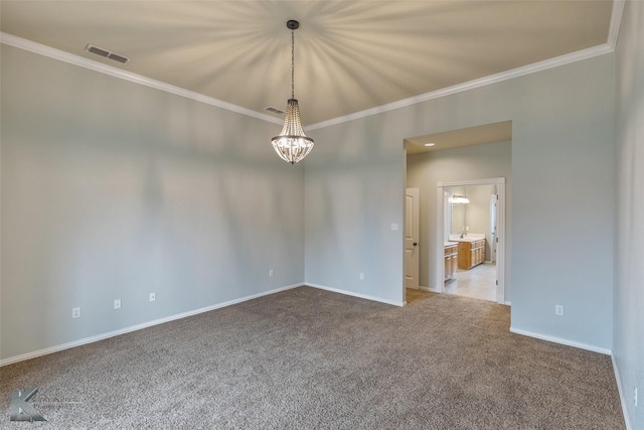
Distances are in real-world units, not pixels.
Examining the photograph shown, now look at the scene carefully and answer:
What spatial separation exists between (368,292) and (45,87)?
5221mm

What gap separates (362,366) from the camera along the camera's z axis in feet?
9.90

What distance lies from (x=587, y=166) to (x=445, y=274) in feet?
12.9

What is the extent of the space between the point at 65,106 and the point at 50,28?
795mm

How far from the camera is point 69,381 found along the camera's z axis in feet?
9.00

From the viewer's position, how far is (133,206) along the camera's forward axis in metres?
3.92

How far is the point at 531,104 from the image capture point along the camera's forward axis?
12.2 feet

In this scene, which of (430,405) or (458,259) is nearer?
(430,405)

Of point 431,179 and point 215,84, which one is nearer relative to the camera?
point 215,84

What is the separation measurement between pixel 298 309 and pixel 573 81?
15.3 ft

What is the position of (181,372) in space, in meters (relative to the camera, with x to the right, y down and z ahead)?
(-1.36, 1.52, 2.91)

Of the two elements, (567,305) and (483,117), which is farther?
(483,117)

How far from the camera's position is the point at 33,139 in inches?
126

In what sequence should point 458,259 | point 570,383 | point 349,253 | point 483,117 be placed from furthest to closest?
point 458,259
point 349,253
point 483,117
point 570,383

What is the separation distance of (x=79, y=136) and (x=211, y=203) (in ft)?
5.99

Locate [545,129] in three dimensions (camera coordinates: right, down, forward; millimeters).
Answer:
(2689, -1027, 3609)

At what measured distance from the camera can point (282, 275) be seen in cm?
593

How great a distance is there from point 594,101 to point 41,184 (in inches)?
240

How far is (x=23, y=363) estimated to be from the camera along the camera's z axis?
10.1 ft

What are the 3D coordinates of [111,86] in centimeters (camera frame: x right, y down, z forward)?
(-263, -161, 375)

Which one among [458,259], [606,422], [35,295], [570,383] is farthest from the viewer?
[458,259]

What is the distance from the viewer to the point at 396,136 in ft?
16.4

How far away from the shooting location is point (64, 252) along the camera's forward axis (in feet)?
11.1
